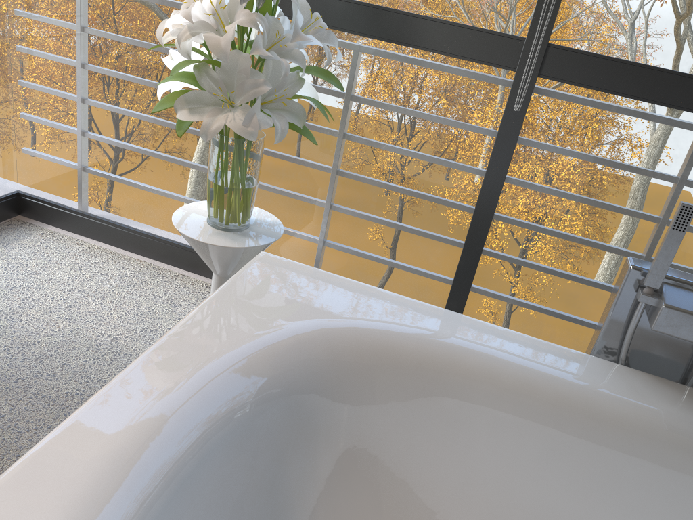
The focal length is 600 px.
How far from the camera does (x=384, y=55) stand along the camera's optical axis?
17.1ft

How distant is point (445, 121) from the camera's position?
511cm

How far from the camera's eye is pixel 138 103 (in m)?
31.7

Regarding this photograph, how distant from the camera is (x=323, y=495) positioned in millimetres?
1206

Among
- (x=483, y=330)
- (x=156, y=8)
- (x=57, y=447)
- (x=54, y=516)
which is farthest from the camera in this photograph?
(x=156, y=8)

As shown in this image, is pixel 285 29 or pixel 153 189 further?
pixel 153 189

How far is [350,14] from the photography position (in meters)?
1.80

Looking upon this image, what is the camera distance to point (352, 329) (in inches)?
49.6

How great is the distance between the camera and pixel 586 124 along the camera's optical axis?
3073 centimetres

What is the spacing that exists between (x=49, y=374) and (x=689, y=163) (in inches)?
175

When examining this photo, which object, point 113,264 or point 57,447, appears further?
point 113,264

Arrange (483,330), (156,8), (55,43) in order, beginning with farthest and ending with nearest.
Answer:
(55,43) > (156,8) > (483,330)

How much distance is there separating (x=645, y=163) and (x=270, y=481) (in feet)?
44.1

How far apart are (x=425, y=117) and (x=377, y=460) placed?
4279mm

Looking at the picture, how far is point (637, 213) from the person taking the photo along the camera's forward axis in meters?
4.51

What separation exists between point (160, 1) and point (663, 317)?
19.4ft

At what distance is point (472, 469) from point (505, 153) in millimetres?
949

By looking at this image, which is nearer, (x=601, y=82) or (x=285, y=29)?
(x=285, y=29)

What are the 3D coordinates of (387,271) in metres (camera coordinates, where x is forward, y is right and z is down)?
(61.77, 4.21, 1.77)

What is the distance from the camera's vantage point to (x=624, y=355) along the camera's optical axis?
134 cm

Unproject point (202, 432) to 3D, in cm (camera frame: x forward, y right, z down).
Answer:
(97, -23, 29)

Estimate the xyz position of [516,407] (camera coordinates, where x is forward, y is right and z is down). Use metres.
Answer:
(1.23, 0.35, 0.31)

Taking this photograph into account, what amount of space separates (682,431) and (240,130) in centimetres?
111
